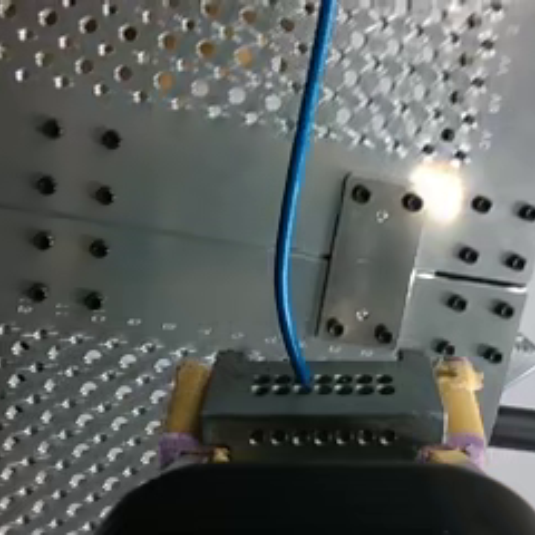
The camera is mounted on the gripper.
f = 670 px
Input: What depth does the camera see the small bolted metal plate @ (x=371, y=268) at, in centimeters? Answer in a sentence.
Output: The camera sees the small bolted metal plate @ (x=371, y=268) at a depth of 39.0 cm.
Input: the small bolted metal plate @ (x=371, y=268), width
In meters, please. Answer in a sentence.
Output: For the small bolted metal plate @ (x=371, y=268), the width is 0.048 m.
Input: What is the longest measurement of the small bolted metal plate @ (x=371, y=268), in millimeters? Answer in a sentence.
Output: Measured along its longest side, the small bolted metal plate @ (x=371, y=268) is about 96 mm.
